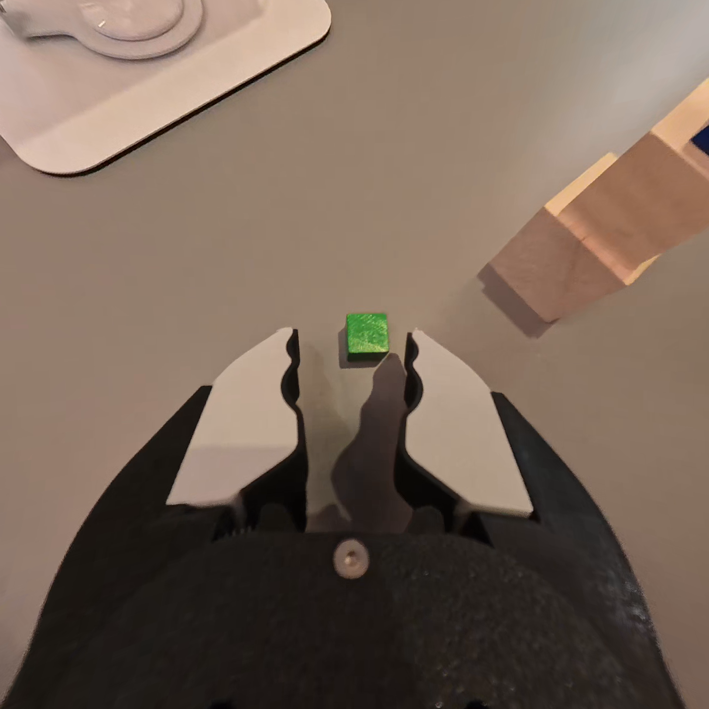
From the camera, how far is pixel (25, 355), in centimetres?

15.0 centimetres

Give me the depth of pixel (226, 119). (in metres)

0.191 metres

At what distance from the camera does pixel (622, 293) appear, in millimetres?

185 millimetres

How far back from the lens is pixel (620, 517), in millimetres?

154 millimetres

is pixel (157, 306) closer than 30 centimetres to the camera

Yep

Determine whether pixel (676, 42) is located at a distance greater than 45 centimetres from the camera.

Nope

